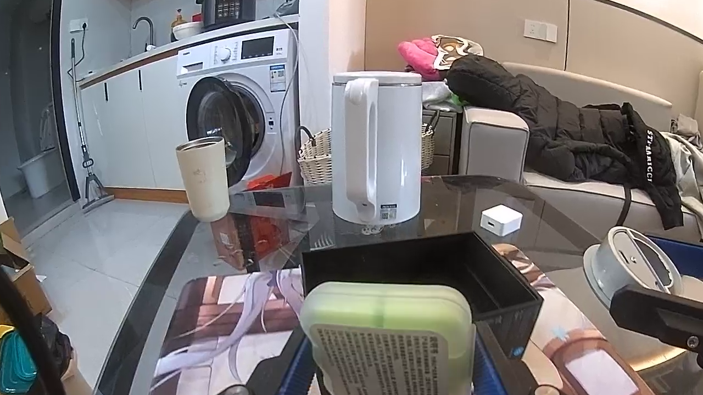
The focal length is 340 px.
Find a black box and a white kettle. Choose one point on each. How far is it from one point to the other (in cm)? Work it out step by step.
Black box: at (461, 261), depth ≈ 34.5 cm
White kettle: at (369, 184), depth ≈ 43.3 cm
Gap in the image plane ≈ 13.9 cm
Depth gap = 43.3 − 34.5 = 8.8 cm
Total distance = √(gap in the image plane² + depth gap²) = √(13.9² + 8.8²) = 16.5 cm
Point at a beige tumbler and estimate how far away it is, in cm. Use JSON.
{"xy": [201, 157], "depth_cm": 44.2}
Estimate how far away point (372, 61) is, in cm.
155.2
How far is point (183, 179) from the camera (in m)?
0.457
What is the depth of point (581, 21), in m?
1.240
